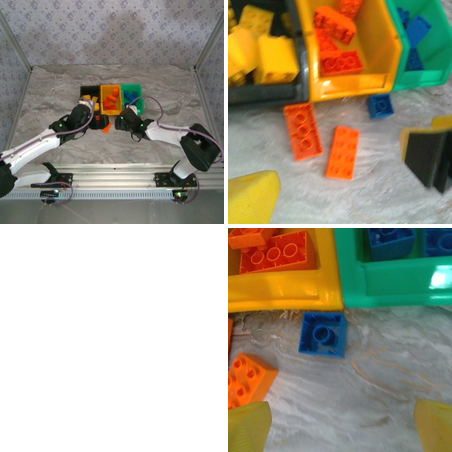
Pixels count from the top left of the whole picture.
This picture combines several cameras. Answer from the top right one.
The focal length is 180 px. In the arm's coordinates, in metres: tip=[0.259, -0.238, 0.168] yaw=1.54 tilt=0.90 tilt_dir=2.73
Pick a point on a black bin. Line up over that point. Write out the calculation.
Black bin: at (258, 95)
Where the gripper would land: (316, 181)
Offset right in the image ≈ -0.076 m
Offset up in the image ≈ 0.082 m
Image right, in the arm's axes = (cos(yaw), sin(yaw)) = (cos(1.54), sin(1.54)) = (0.031, 1.000)
Image up, in the arm's axes = (-sin(yaw), cos(yaw)) = (-1.000, 0.031)
Move = offset right × image right + offset up × image up = -0.076 × (0.031, 1.000) + 0.082 × (-1.000, 0.031) = (-0.084, -0.073) m
Target = tip + move = (0.259, -0.238) + (-0.084, -0.073) = (0.175, -0.311) m
Length of the move = √((-0.084)² + (-0.073)²) = 0.111 m
Lined up before moving (within 0.02 m)? 0.111 ≥ 0.02, so no
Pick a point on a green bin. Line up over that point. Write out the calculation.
Green bin: at (426, 77)
Where the gripper would land: (316, 181)
Offset right in the image ≈ 0.150 m
Offset up in the image ≈ 0.160 m
Image right, in the arm's axes = (cos(yaw), sin(yaw)) = (cos(1.54), sin(1.54)) = (0.031, 1.000)
Image up, in the arm's axes = (-sin(yaw), cos(yaw)) = (-1.000, 0.031)
Move = offset right × image right + offset up × image up = 0.150 × (0.031, 1.000) + 0.160 × (-1.000, 0.031) = (-0.155, 0.155) m
Target = tip + move = (0.259, -0.238) + (-0.155, 0.155) = (0.104, -0.083) m
Length of the move = √((-0.155)² + 0.155²) = 0.219 m
Lined up before moving (within 0.02 m)? 0.219 ≥ 0.02, so no
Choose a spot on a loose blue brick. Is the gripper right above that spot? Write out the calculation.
Loose blue brick: at (380, 106)
Where the gripper would land: (316, 181)
Offset right in the image ≈ 0.079 m
Offset up in the image ≈ 0.105 m
Image right, in the arm's axes = (cos(yaw), sin(yaw)) = (cos(1.54), sin(1.54)) = (0.031, 1.000)
Image up, in the arm's axes = (-sin(yaw), cos(yaw)) = (-1.000, 0.031)
Move = offset right × image right + offset up × image up = 0.079 × (0.031, 1.000) + 0.105 × (-1.000, 0.031) = (-0.103, 0.082) m
Target = tip + move = (0.259, -0.238) + (-0.103, 0.082) = (0.156, -0.156) m
Length of the move = √((-0.103)² + 0.082²) = 0.132 m
Lined up (within 0.02 m)? 0.132 ≥ 0.02, so no
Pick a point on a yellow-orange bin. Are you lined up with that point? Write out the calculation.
Yellow-orange bin: at (356, 84)
Where the gripper would land: (316, 181)
Offset right in the image ≈ 0.030 m
Offset up in the image ≈ 0.119 m
Image right, in the arm's axes = (cos(yaw), sin(yaw)) = (cos(1.54), sin(1.54)) = (0.031, 1.000)
Image up, in the arm's axes = (-sin(yaw), cos(yaw)) = (-1.000, 0.031)
Move = offset right × image right + offset up × image up = 0.030 × (0.031, 1.000) + 0.119 × (-1.000, 0.031) = (-0.118, 0.034) m
Target = tip + move = (0.259, -0.238) + (-0.118, 0.034) = (0.141, -0.204) m
Length of the move = √((-0.118)² + 0.034²) = 0.123 m
Lined up (within 0.02 m)? 0.123 ≥ 0.02, so no
